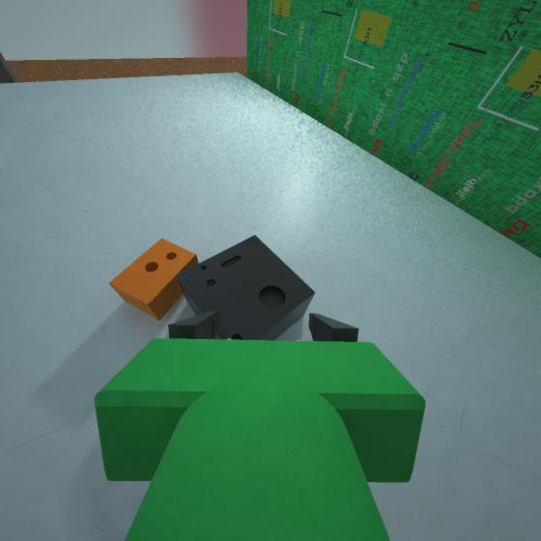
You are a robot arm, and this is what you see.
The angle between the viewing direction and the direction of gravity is 37 deg.
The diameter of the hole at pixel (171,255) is 1.1 centimeters.
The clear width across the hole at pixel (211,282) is 0.9 centimeters.
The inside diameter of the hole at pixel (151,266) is 1.4 centimeters.
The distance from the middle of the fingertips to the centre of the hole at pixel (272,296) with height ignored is 3.4 centimeters.
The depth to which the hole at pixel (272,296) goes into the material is 0.9 centimeters.
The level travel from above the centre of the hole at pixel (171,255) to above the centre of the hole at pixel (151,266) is 2.3 centimeters.
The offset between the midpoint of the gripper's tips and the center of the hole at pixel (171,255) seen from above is 13.7 centimeters.
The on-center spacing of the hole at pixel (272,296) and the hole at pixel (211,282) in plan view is 6.0 centimeters.
